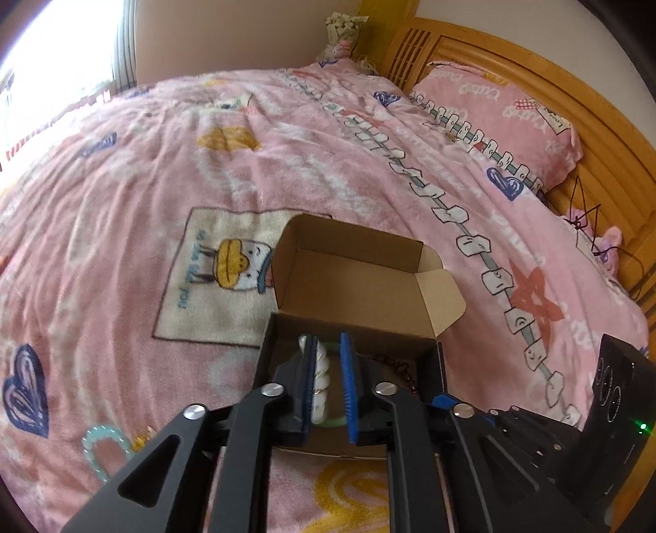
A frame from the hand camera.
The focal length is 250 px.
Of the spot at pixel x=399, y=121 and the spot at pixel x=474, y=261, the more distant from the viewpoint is the spot at pixel x=399, y=121.
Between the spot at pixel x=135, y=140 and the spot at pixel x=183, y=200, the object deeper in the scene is the spot at pixel x=135, y=140.
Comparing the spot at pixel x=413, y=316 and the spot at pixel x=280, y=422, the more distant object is the spot at pixel x=413, y=316.
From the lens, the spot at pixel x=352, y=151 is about 41.2 centimeters away.
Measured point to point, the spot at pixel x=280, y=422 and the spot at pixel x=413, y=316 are 18.4 centimeters apart.
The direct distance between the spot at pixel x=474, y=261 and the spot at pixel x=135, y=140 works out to 68.9 centimeters.
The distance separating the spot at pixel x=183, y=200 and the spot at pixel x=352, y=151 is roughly 29.9 centimeters.
